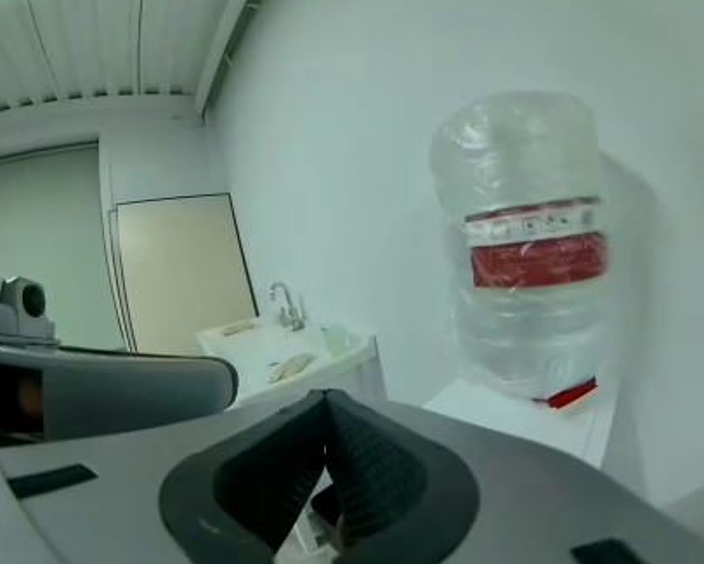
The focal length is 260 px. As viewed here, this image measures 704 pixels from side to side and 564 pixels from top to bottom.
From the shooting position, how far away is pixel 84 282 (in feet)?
4.868

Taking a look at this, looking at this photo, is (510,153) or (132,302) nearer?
(510,153)

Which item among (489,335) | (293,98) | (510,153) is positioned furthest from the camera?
(293,98)

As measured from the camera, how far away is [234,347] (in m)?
1.257

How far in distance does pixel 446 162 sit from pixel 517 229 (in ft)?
0.487

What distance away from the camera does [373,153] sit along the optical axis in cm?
75.4

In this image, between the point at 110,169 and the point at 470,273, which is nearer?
the point at 470,273

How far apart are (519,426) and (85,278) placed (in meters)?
2.638

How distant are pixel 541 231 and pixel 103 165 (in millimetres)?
2698

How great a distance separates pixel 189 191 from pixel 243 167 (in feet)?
2.460

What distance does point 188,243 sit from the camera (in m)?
1.643

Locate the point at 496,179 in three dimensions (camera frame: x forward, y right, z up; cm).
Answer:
(30.1, 18.7, 12.6)

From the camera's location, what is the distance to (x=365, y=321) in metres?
0.959

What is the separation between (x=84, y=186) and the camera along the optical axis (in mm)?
1468

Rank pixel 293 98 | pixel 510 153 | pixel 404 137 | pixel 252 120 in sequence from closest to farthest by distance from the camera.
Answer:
pixel 510 153
pixel 404 137
pixel 293 98
pixel 252 120

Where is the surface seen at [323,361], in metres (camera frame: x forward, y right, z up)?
(0.836, -0.090, -0.261)

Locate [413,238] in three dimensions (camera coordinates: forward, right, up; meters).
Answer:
(0.722, 0.174, 0.120)

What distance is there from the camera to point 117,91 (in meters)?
1.380

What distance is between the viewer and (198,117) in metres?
1.963

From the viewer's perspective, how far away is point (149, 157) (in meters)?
1.704

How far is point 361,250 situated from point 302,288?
478mm

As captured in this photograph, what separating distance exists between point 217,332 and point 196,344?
30.2cm

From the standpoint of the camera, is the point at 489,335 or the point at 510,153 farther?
the point at 489,335
